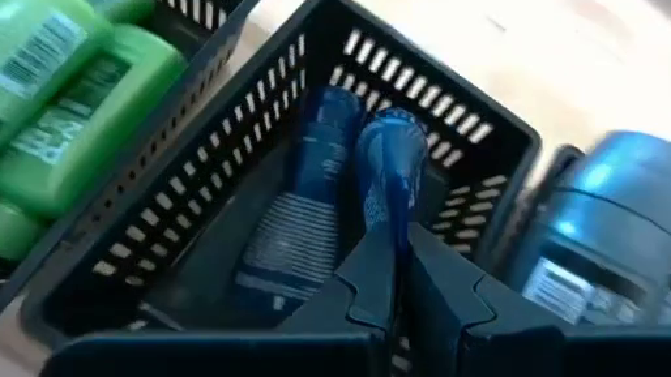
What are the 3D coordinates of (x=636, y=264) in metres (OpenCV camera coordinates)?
(0.093, 0.024, 0.126)

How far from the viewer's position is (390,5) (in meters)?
0.25

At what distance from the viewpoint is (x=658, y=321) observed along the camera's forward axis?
13.2 cm

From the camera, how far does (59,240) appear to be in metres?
0.13

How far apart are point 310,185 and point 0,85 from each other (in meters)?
0.11

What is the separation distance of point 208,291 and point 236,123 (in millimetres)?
72

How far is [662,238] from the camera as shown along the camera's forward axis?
12.8 cm

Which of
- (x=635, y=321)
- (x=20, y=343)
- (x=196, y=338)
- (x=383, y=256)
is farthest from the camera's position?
(x=20, y=343)

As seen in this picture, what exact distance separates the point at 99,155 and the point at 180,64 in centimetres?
5.1

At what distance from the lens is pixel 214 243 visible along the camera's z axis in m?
0.19

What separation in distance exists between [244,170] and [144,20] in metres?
0.09

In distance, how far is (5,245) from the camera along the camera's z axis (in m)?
0.15

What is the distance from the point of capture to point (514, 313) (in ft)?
0.20

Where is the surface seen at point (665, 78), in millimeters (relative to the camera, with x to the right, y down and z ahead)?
(239, -79, 287)

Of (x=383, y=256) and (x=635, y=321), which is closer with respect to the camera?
(x=383, y=256)

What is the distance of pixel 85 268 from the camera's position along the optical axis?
134mm

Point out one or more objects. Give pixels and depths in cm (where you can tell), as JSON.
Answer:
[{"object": "dark blue packet", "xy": [387, 154]}, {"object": "grey-blue tube", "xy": [607, 222], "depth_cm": 12.9}]

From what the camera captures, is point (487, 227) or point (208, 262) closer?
point (487, 227)
